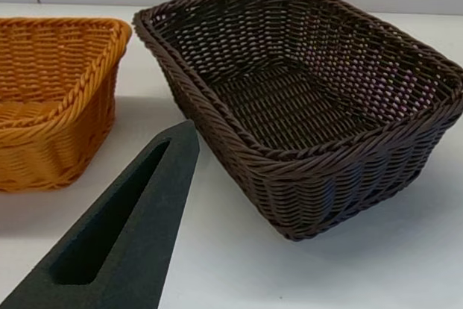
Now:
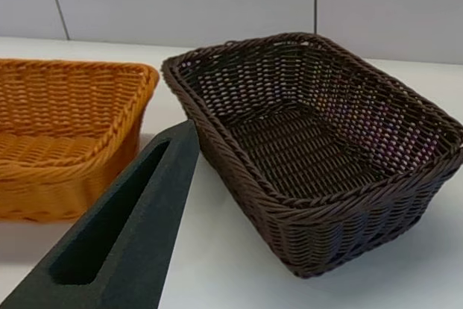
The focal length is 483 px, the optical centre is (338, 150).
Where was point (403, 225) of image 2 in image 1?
[402, 180]
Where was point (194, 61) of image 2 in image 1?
[169, 14]
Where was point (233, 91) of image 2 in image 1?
[214, 46]
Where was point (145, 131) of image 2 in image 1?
[120, 94]
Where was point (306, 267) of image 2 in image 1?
[298, 228]
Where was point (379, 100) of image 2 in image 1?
[371, 48]
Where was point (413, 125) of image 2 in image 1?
[409, 73]
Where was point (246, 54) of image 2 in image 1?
[226, 6]
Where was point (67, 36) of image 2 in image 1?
out of view
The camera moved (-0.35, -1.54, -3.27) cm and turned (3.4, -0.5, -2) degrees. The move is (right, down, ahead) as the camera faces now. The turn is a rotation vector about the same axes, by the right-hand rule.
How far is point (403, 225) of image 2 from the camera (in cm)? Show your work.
In image 1: (402, 180)
Lens distortion: small
Without the rotation = (402, 180) rotated by (-3.4, 0.5, 2) degrees = (405, 211)
Disparity in y = 211 − 225 = -14 px
Pixels from centre = 211 − 150 = 61 px
Depth = (focal length × move down − pixels from centre × move ahead) / disparity = (483 × (-1.54) − 61 × (-3.27)) / (-14) = (-743.82 − (-199.47)) / (-14) = -544.35 / (-14) = 38.9 cm
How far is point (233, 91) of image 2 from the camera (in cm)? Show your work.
In image 1: (214, 46)
Lens distortion: small
Without the rotation = (214, 46) rotated by (-3.4, 0.5, 2) degrees = (223, 72)
Disparity in y = 72 − 91 = -19 px
Pixels from centre = 72 − 150 = -78 px
Depth = (focal length × move down − pixels from centre × move ahead) / disparity = (483 × (-1.54) − (-78) × (-3.27)) / (-19) = (-743.82 − 255.06) / (-19) = -998.88 / (-19) = 52.6 cm
